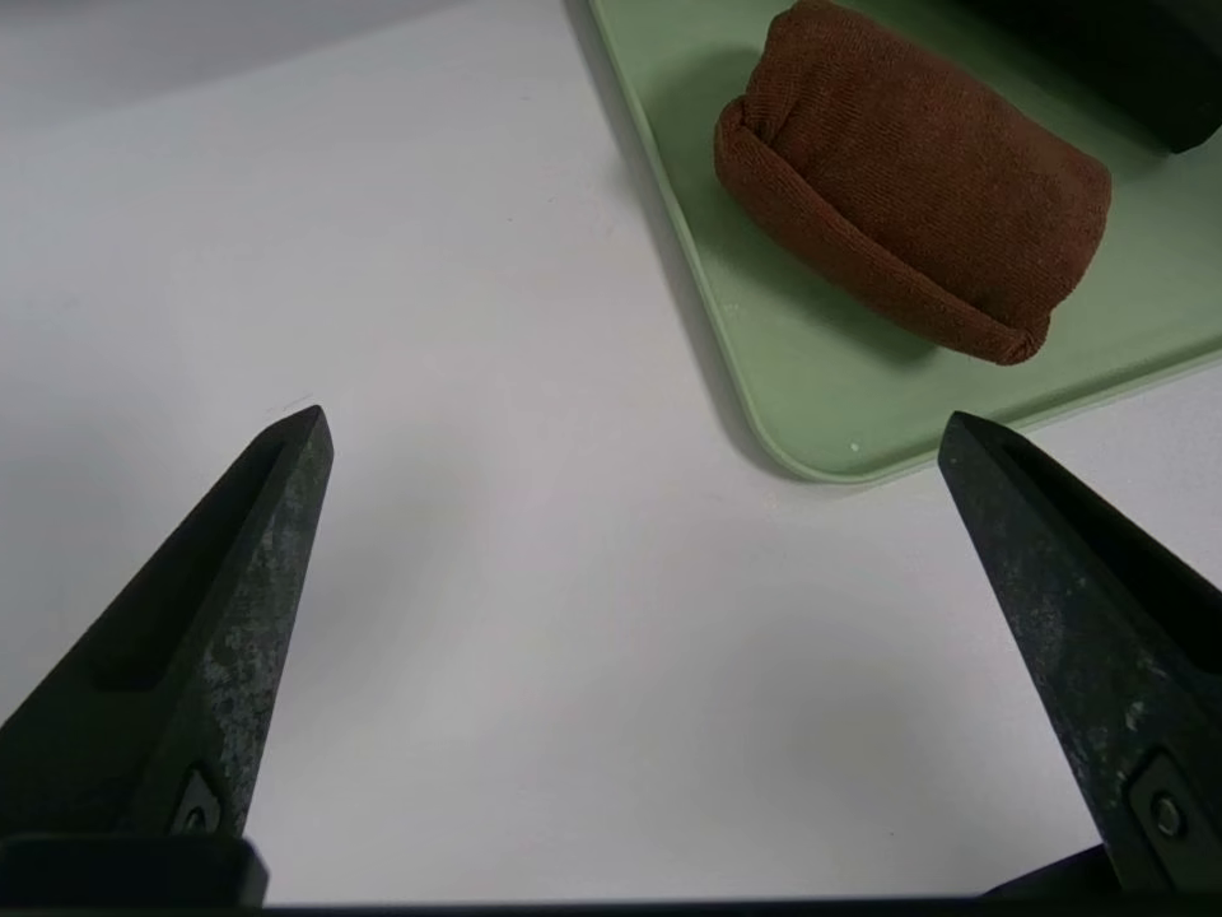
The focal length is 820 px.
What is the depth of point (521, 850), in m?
0.268
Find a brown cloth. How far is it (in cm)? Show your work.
Position in the image: (886, 163)
Edge pixels: (747, 87), (1074, 284)
Size in pixels = sqrt((1074 - 747)^2 + (284 - 87)^2) = 382 px
Physical size: about 11.3 cm
Distance = focal length * physical size / size in pixels = 820 * 11.3 / 382 = 24.3 cm
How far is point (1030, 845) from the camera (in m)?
0.272
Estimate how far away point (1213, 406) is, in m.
0.295
